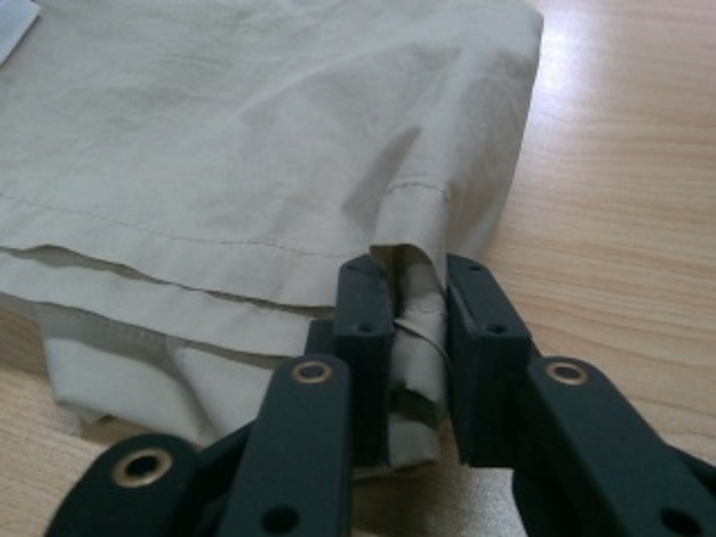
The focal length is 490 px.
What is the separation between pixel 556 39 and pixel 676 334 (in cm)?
18.5

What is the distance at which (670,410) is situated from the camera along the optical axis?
10.4cm

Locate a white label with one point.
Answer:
(3,25)

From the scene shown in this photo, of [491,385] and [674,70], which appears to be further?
[674,70]

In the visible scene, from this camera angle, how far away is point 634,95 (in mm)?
203

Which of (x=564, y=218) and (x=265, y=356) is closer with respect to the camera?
(x=265, y=356)

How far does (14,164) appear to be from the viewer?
150mm

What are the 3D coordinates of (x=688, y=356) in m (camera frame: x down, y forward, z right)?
(0.021, 0.113, 0.078)

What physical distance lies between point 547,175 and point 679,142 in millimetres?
59

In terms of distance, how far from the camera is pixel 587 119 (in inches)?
7.43

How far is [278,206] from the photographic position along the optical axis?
118 millimetres

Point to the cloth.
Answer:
[410,303]

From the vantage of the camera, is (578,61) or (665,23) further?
(665,23)

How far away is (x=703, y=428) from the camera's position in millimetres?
101

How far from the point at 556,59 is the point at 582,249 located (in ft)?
0.435

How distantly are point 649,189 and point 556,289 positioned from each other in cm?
6.2

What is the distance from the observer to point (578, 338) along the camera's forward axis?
0.385ft

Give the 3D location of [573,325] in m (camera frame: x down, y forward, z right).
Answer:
(0.014, 0.120, 0.054)

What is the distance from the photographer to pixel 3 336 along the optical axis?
0.394ft
